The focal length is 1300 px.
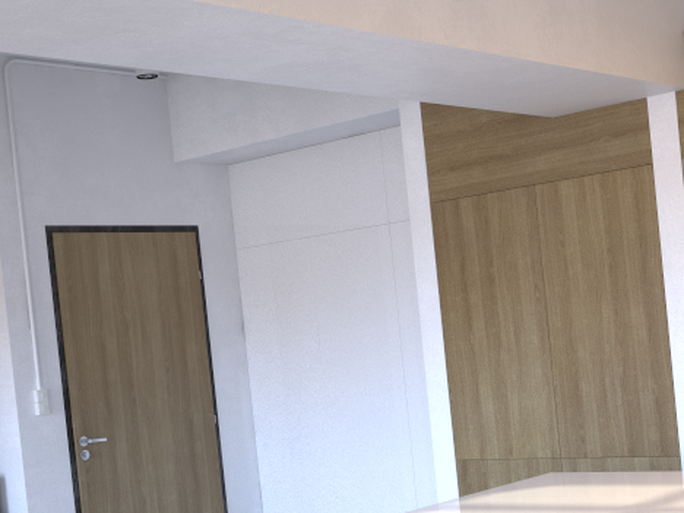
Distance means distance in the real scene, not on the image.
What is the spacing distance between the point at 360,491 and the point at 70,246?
6.48 ft

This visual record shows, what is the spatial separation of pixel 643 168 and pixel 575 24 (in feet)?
3.06

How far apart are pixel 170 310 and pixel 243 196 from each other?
822 mm

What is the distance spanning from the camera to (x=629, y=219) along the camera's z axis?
5.17 m

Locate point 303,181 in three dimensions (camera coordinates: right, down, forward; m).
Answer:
(-0.21, -0.40, 7.09)

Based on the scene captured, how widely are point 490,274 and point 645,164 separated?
87 cm

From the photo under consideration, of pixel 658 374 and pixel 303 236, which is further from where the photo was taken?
pixel 303 236

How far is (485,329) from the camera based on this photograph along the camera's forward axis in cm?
564

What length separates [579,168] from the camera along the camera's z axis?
5322 mm

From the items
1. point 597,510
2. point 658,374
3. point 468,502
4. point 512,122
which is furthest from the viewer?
point 512,122

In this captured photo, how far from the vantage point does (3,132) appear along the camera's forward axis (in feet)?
21.0

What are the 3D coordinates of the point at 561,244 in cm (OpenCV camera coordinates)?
(92, -5, 538)

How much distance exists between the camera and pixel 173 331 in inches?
276

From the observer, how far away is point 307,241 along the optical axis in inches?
279

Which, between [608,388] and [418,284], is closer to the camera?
[608,388]

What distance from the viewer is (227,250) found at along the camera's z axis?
7406mm

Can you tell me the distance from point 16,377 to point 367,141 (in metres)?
2.13

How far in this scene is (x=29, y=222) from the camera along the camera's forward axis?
254 inches

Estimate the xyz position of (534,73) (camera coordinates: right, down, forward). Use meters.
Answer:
(0.65, -0.61, 4.41)

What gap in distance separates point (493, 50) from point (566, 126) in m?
1.42

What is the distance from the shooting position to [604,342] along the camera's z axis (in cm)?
525

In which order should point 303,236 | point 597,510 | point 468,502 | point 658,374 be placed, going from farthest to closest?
1. point 303,236
2. point 658,374
3. point 468,502
4. point 597,510

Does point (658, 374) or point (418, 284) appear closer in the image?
point (658, 374)
